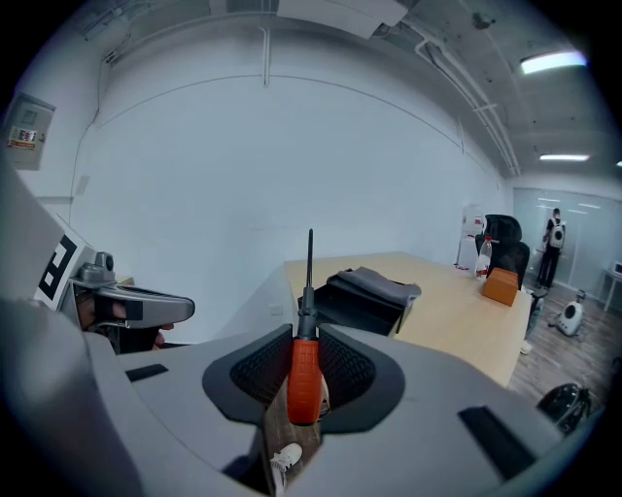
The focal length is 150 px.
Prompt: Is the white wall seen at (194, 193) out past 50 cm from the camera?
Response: yep

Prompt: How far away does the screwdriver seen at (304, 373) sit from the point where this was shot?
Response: I'd estimate 8.2 cm.

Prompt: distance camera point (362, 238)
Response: It's 104.8 cm away.

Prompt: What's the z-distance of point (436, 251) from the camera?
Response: About 132.0 cm.

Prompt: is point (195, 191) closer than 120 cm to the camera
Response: yep

